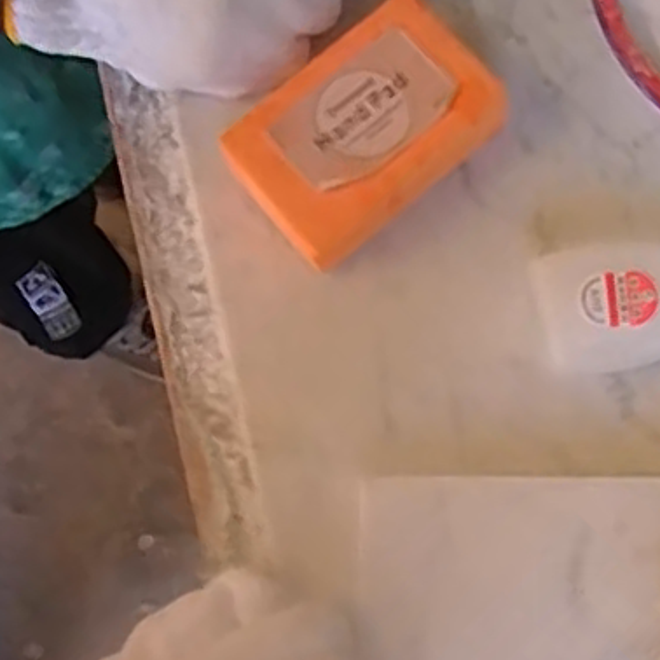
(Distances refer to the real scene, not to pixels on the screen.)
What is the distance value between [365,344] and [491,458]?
0.061 meters

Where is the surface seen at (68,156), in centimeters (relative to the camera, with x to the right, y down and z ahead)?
(-19.5, -13.0, 73.1)

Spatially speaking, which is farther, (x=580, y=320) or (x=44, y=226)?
(x=44, y=226)

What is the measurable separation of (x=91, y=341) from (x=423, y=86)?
785mm

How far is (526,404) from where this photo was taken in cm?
35.4

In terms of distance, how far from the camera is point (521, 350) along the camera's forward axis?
1.175 feet

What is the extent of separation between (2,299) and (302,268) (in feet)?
2.264

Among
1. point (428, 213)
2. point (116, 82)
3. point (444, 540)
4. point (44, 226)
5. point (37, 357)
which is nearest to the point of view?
point (444, 540)

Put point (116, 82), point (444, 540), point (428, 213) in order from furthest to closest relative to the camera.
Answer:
point (116, 82), point (428, 213), point (444, 540)

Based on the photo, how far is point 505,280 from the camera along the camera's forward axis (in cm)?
36.6

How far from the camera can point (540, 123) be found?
38.0 cm

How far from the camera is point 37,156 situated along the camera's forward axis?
0.707m

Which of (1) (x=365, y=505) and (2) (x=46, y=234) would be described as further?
(2) (x=46, y=234)

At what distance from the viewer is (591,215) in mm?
371

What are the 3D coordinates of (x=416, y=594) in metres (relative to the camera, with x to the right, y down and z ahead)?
(0.029, 0.088, 0.329)

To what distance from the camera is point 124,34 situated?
0.365m

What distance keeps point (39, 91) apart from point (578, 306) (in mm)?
452

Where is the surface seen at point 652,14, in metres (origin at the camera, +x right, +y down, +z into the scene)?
(0.119, -0.116, 0.355)

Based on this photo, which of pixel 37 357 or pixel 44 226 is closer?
pixel 44 226

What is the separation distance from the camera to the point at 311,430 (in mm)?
355

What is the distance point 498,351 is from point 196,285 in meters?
0.119

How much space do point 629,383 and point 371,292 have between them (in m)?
0.100

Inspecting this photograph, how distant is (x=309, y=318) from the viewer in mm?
366
